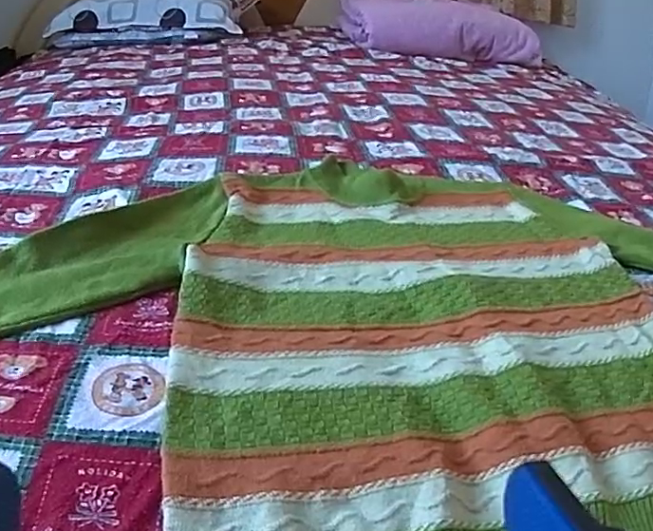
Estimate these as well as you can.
The point at (x=314, y=129) vs the point at (x=428, y=259), which is nearer the lens?
point at (x=428, y=259)

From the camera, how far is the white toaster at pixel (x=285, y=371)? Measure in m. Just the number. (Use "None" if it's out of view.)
None

Find the distance between the point at (x=332, y=75) and the camera. Measure in m. Just the number.
1.248

Does the photo show a red checked bedspread? Reply YES or NO.
YES

